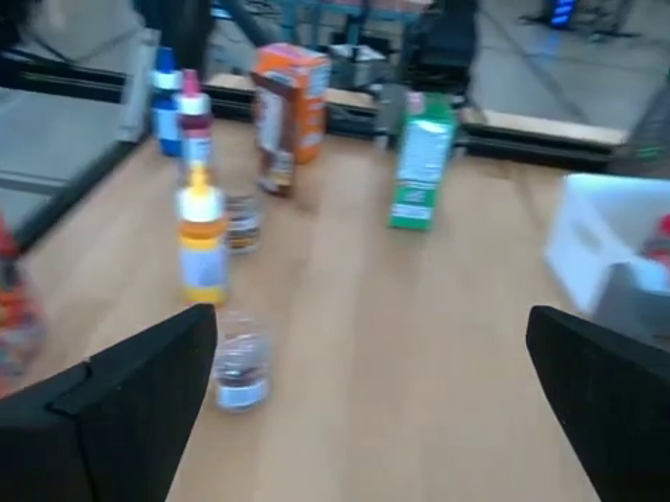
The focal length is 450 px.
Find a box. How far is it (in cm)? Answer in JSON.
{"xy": [430, 119], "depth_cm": 40.3}
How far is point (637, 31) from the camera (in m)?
5.151
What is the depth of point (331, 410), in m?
0.297
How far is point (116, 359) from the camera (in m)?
0.075
